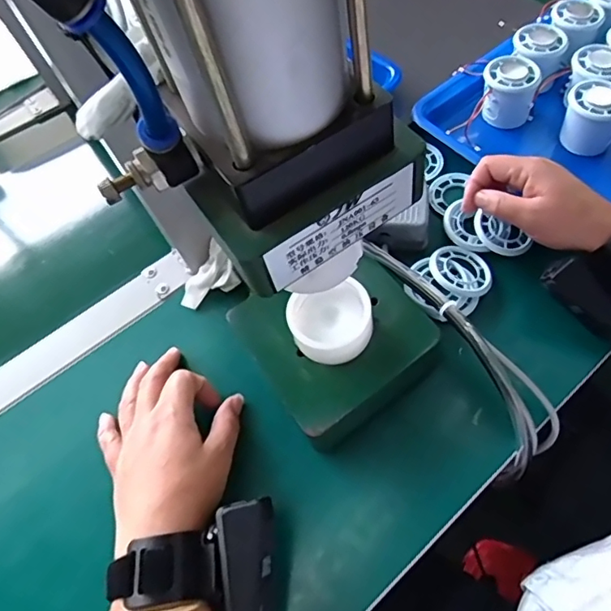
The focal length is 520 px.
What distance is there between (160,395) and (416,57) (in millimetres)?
764

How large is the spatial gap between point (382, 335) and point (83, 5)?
0.305m

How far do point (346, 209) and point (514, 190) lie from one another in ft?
0.852

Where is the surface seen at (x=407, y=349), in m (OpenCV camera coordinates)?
(0.078, 0.032, 0.389)

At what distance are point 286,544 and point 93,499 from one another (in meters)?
0.151

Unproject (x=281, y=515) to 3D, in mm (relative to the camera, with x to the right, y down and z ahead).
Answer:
(-14, 147, 393)

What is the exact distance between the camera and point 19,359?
49.4 centimetres

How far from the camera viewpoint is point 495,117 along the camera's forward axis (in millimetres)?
528

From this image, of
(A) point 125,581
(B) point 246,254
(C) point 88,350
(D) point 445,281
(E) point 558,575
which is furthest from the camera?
(C) point 88,350

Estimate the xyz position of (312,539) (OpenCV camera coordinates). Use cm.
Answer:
(0.8, 16.3, 39.0)

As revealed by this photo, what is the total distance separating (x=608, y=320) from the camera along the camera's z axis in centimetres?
38.7

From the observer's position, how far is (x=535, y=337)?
442 millimetres

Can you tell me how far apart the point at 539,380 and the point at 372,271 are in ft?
0.566

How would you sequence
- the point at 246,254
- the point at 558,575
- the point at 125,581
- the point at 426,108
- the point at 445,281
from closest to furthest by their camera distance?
the point at 246,254 < the point at 125,581 < the point at 558,575 < the point at 445,281 < the point at 426,108

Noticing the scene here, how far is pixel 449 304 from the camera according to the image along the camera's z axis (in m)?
0.388

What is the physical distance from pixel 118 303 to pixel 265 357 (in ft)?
0.574

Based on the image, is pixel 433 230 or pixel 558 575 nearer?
pixel 558 575

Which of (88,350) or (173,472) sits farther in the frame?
(88,350)

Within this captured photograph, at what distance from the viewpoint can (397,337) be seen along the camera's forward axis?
15.58 inches

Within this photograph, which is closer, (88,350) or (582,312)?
(582,312)

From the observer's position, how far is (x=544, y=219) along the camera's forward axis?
38.3 centimetres

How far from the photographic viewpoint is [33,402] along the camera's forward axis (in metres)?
0.469

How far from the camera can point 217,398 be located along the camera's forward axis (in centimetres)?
43.4
